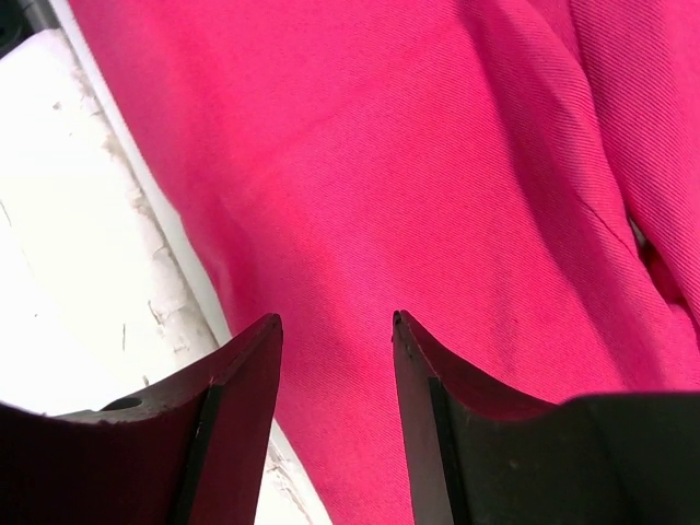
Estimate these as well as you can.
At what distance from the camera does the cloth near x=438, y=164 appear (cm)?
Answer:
22.9 centimetres
